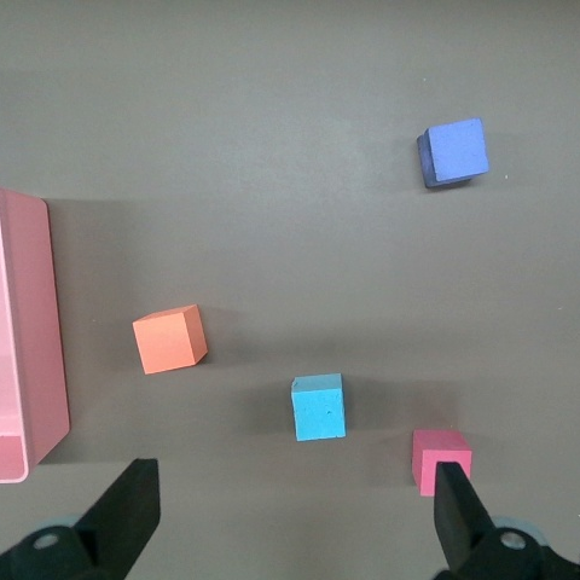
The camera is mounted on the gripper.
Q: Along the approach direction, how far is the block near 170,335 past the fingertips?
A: 14.3 inches
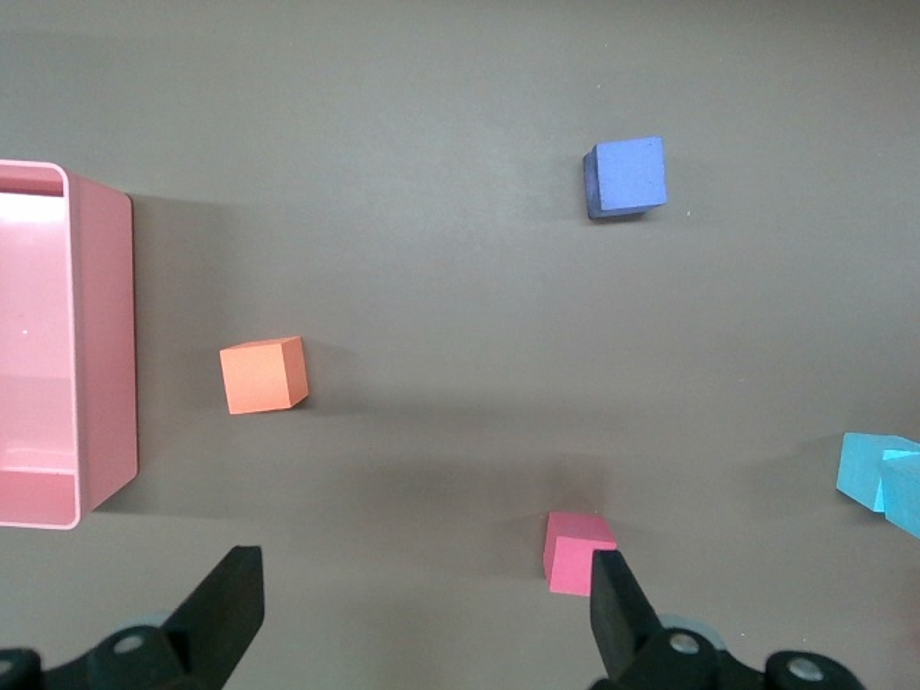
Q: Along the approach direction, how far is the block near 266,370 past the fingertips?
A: 14.1 inches
